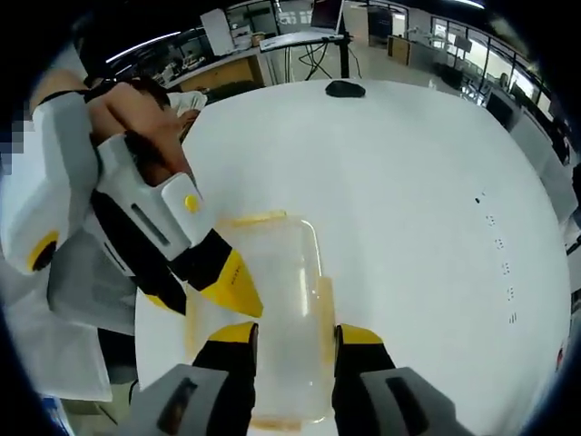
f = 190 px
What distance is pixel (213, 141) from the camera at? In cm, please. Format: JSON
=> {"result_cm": 36.4}
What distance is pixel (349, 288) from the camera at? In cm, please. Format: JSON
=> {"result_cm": 19.5}
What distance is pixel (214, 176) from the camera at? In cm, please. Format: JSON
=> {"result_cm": 30.7}
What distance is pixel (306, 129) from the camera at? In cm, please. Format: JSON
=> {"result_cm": 32.6}
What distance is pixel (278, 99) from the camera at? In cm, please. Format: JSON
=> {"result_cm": 40.9}
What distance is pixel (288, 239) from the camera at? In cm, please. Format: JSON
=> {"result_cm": 23.2}
